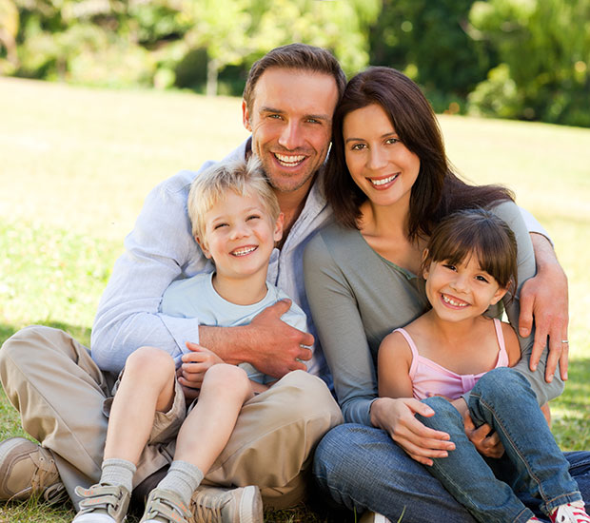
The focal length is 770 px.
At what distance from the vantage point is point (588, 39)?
2678cm

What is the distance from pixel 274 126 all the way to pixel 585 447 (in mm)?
2312

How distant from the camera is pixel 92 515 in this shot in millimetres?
2275

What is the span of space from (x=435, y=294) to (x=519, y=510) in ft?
2.86

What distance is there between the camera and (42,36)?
35.1 m

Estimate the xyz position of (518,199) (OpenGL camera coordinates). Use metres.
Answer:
(3.75, 1.05, -12.84)

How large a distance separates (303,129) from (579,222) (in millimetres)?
9096

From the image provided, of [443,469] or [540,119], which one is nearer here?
[443,469]

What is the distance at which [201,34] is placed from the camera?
1369 inches

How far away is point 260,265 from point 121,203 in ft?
22.3

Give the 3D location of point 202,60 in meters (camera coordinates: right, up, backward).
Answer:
(-4.45, 9.64, -36.66)

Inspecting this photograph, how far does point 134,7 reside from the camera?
37.0 meters

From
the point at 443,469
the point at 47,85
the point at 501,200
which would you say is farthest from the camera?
the point at 47,85

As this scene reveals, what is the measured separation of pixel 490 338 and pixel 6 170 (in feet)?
30.1

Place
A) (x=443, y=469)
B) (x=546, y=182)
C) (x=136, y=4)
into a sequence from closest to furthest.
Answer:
(x=443, y=469) → (x=546, y=182) → (x=136, y=4)

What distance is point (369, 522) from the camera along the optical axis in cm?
264

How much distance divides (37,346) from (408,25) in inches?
1444

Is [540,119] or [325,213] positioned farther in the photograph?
[540,119]

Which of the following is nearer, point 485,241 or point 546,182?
point 485,241

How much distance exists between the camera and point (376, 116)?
3.07 m

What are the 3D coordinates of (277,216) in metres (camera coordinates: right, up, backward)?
(-0.07, 0.19, -3.25)

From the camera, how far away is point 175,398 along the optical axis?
8.83 ft

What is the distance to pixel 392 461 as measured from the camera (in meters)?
2.61
